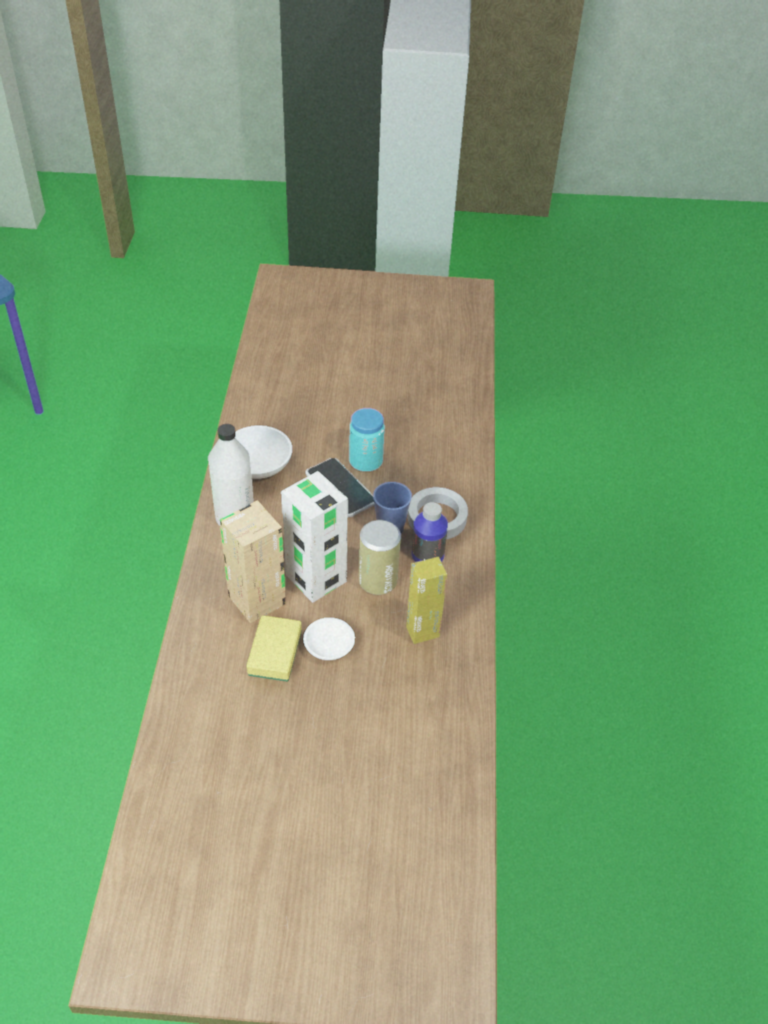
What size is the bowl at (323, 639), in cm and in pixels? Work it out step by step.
True size ≈ 7.9 cm
Edges: (304, 639), (353, 639)
Size in pixels = 353 − 304 = 49 px
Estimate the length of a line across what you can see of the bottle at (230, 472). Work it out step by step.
True size ≈ 6.7 cm
Edges: (210, 475), (250, 471)
Size in pixels = √((250 − 210)² + (475 − 471)²) = 40 px
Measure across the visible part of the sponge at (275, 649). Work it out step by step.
True size ≈ 6.9 cm
Edges: (253, 643), (295, 654)
Size in pixels = √((295 − 253)² + (654 − 643)²) = 43 px
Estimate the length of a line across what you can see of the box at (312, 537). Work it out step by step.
True size ≈ 10.2 cm
Edges: (284, 537), (346, 537)
Size in pixels = 346 − 284 = 62 px
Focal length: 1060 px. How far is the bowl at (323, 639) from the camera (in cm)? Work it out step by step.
Depth = focal length × true size ÷ size in pixels = 1060 × 7.9 ÷ 49 = 170.9 cm
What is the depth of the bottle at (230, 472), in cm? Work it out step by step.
Depth = focal length × true size ÷ size in pixels = 1060 × 6.7 ÷ 40 = 177.6 cm
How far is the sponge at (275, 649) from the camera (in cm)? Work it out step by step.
Depth = focal length × true size ÷ size in pixels = 1060 × 6.9 ÷ 43 = 170.1 cm
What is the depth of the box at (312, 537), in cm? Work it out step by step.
Depth = focal length × true size ÷ size in pixels = 1060 × 10.2 ÷ 62 = 174.4 cm
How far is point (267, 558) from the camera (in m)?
1.662
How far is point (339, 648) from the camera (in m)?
1.713
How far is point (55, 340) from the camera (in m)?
3.576
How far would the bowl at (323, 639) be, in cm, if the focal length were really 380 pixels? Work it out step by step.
Depth = focal length × true size ÷ size in pixels = 380 × 7.9 ÷ 49 = 61.3 cm
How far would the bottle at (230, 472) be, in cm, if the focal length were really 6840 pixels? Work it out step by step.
Depth = focal length × true size ÷ size in pixels = 6840 × 6.7 ÷ 40 = 1145.7 cm
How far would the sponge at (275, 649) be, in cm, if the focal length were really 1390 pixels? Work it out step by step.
Depth = focal length × true size ÷ size in pixels = 1390 × 6.9 ÷ 43 = 223.0 cm
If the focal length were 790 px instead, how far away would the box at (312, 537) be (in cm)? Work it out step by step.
Depth = focal length × true size ÷ size in pixels = 790 × 10.2 ÷ 62 = 130.0 cm
